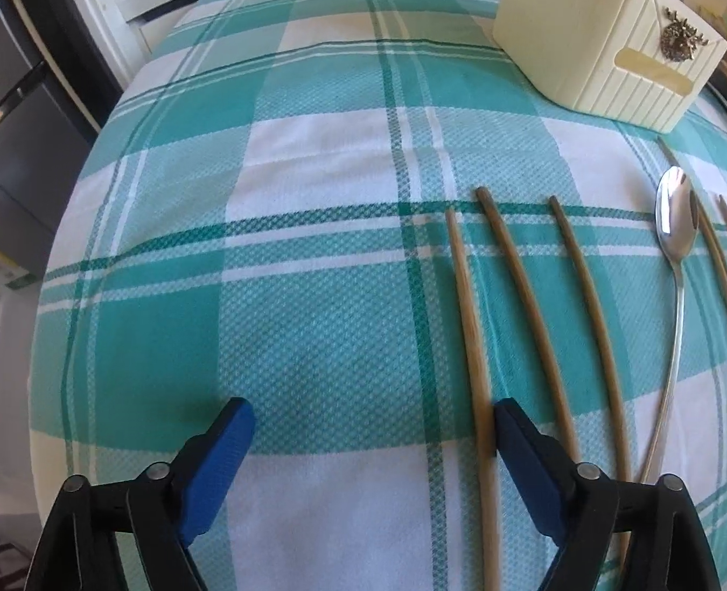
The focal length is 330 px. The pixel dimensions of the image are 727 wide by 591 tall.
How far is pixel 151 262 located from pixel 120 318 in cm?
3.1

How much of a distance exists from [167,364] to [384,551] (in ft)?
0.372

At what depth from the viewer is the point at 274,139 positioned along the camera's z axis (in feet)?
0.533

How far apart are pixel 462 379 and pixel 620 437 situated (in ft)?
0.263

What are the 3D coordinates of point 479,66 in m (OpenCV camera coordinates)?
(0.082, -0.168, 0.189)

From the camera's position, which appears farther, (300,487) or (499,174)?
(499,174)

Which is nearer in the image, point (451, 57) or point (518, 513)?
point (518, 513)

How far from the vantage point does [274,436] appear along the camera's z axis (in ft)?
0.363

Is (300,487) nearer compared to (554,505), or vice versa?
(554,505)

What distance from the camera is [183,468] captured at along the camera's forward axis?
0.226 feet

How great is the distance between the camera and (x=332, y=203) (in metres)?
0.143

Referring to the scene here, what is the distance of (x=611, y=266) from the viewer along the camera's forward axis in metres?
0.131

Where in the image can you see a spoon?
[672, 257]

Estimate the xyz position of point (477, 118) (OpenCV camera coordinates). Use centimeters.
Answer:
(6.6, -10.4, 16.6)

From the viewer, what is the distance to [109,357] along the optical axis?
122 mm

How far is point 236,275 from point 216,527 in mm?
105

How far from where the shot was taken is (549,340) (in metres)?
0.117

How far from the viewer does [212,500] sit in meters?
0.072
